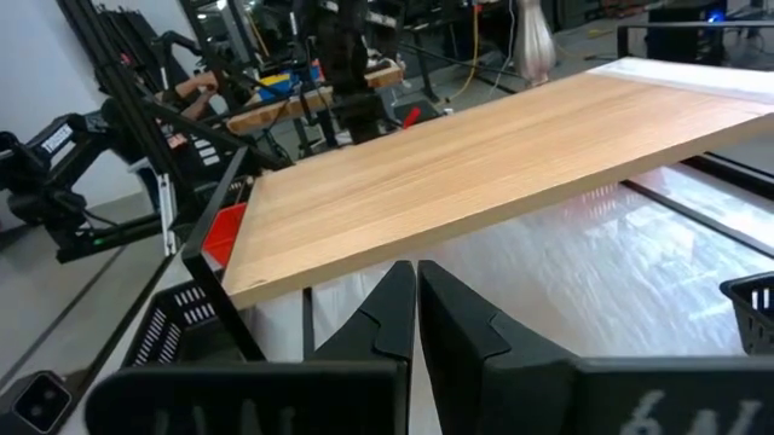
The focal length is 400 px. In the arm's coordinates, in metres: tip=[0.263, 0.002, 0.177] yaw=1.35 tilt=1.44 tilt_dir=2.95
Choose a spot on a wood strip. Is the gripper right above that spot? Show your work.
Wood strip: at (380, 198)
Going straight down, the gripper lands at: (460, 396)
Error right in the picture ≈ -0.030 m
Error up in the picture ≈ 0.164 m
Picture right, in the arm's axes = (cos(yaw), sin(yaw)) = (cos(1.35), sin(1.35)) = (0.219, 0.976)
Picture up, in the arm's axes = (-sin(yaw), cos(yaw)) = (-0.976, 0.219)
Move = error right × picture right + error up × picture up = -0.030 × (0.219, 0.976) + 0.164 × (-0.976, 0.219) = (-0.167, 0.007) m
Goal = tip + move = (0.263, 0.002) + (-0.167, 0.007) = (0.096, 0.009) m
Distance to move = √((-0.167)² + 0.007²) = 0.167 m
Lined up (within 0.02 m)? 0.167 ≥ 0.02, so no
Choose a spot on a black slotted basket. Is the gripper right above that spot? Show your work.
Black slotted basket: at (747, 290)
Going straight down, the gripper lands at: (460, 396)
Error right in the picture ≈ 0.189 m
Error up in the picture ≈ 0.118 m
Picture right, in the arm's axes = (cos(yaw), sin(yaw)) = (cos(1.35), sin(1.35)) = (0.219, 0.976)
Picture up, in the arm's axes = (-sin(yaw), cos(yaw)) = (-0.976, 0.219)
Move = error right × picture right + error up × picture up = 0.189 × (0.219, 0.976) + 0.118 × (-0.976, 0.219) = (-0.074, 0.210) m
Goal = tip + move = (0.263, 0.002) + (-0.074, 0.210) = (0.189, 0.212) m
Distance to move = √((-0.074)² + 0.210²) = 0.223 m
Lined up (within 0.02 m)? 0.223 ≥ 0.02, so no
